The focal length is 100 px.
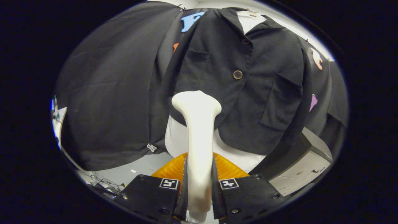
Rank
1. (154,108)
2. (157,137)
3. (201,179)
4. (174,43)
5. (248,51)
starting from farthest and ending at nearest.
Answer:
(157,137)
(154,108)
(174,43)
(248,51)
(201,179)

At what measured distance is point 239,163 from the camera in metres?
0.230

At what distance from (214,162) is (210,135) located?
4.4 cm

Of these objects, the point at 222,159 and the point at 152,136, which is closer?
the point at 222,159

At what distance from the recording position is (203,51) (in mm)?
220

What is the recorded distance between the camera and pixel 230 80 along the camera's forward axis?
0.213m

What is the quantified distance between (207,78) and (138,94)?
2.271 feet

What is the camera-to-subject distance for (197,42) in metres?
0.220

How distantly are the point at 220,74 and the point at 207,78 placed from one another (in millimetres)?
36

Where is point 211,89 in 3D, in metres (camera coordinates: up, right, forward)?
(0.067, 0.023, 0.232)

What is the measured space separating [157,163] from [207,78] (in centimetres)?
111.7

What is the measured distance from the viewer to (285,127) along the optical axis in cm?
18.5

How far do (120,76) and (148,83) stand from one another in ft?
0.856

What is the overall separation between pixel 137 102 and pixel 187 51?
26.73 inches

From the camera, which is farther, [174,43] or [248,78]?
[174,43]

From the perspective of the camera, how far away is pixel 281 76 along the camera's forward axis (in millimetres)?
173

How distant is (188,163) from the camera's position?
0.107 m

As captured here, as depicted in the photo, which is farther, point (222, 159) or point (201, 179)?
point (222, 159)

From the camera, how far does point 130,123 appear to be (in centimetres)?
72.9

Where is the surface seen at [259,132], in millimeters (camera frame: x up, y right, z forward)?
(-54, 139, 212)

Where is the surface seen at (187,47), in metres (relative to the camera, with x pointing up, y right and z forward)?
(0.235, -0.044, 0.243)

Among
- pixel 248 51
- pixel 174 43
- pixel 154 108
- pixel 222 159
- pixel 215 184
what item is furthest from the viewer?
pixel 154 108

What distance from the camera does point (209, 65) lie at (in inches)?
8.90
